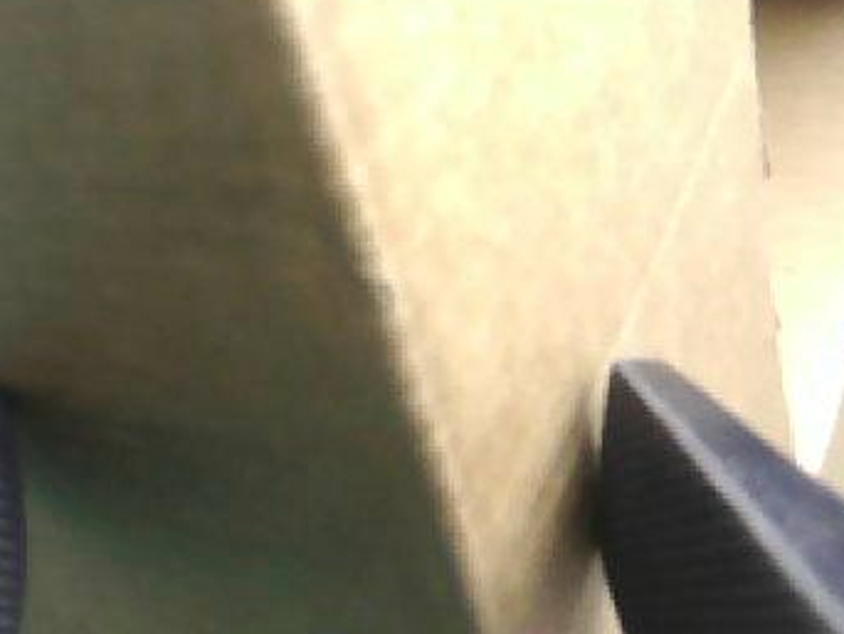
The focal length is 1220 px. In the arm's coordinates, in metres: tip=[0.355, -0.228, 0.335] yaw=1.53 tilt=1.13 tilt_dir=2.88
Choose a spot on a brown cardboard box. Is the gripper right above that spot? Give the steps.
Brown cardboard box: pixel (196, 28)
Going straight down, the gripper lands at: (314, 461)
Gap right in the picture ≈ -0.029 m
Gap up in the picture ≈ 0.005 m
Picture right, in the arm's axes = (cos(yaw), sin(yaw)) = (cos(1.53), sin(1.53)) = (0.041, 0.999)
Picture up, in the arm's axes = (-sin(yaw), cos(yaw)) = (-0.999, 0.041)
Move = gap right * picture right + gap up * picture up = -0.029 * (0.041, 0.999) + 0.005 * (-0.999, 0.041) = (-0.006, -0.029) m
Goal = tip + move = (0.355, -0.228) + (-0.006, -0.029) = (0.349, -0.257) m
Length of the move = sqrt((-0.006)^2 + (-0.029)^2) = 0.030 m
Lined up (within 0.02 m)? 0.030 >= 0.02, so no
